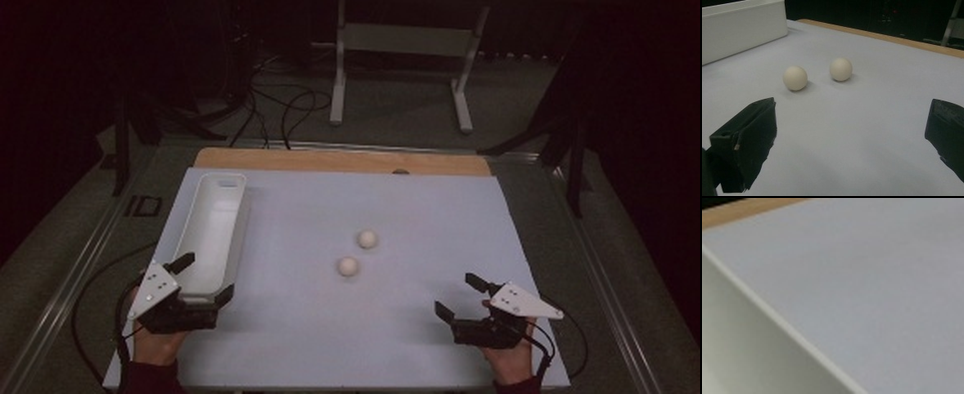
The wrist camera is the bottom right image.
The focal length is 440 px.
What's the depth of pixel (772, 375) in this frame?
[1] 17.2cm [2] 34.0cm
1
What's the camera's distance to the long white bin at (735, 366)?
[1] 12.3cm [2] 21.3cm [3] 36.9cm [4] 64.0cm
2
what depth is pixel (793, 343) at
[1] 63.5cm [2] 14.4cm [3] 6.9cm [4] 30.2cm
2
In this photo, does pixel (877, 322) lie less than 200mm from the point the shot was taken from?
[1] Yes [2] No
2
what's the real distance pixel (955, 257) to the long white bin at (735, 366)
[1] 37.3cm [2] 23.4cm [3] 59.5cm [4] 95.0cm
2
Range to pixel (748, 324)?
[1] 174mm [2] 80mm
1
